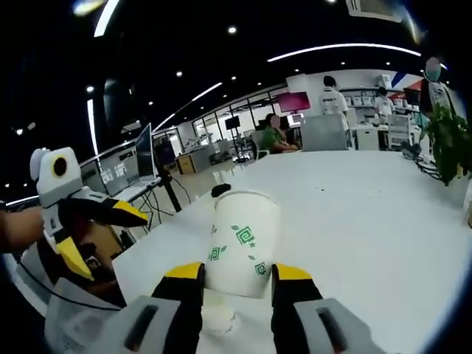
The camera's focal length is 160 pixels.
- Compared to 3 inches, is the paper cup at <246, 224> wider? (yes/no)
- no
